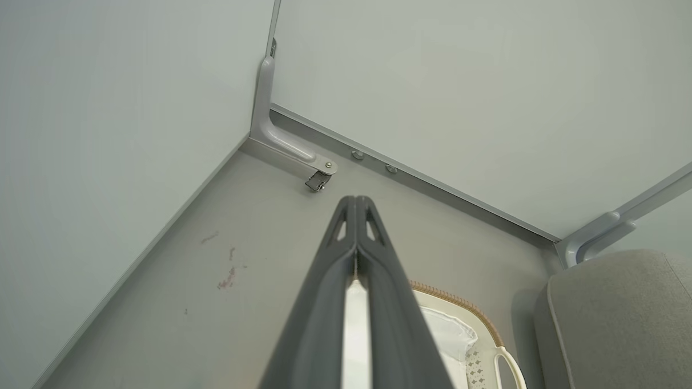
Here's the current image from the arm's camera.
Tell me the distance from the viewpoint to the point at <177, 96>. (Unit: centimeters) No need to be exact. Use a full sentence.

The point at <177, 96> sits 31 cm from the camera.

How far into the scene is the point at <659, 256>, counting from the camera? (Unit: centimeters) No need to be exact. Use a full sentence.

Along the camera's viewing axis, the point at <659, 256> is 46 cm out.

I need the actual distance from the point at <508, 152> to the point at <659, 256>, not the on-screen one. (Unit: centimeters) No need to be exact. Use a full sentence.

In the real scene, the point at <508, 152> and the point at <659, 256> are separated by 33 cm, point to point.

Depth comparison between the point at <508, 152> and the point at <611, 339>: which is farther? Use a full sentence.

In terms of distance to the camera, between the point at <508, 152> and the point at <611, 339> the larger belongs to the point at <508, 152>.

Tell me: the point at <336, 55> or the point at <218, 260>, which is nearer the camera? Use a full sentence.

Between the point at <336, 55> and the point at <218, 260>, the one closer to the camera is the point at <218, 260>.

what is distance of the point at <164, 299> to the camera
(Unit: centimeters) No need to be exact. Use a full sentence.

From where the picture was taken, the point at <164, 299> is about 43 cm away.

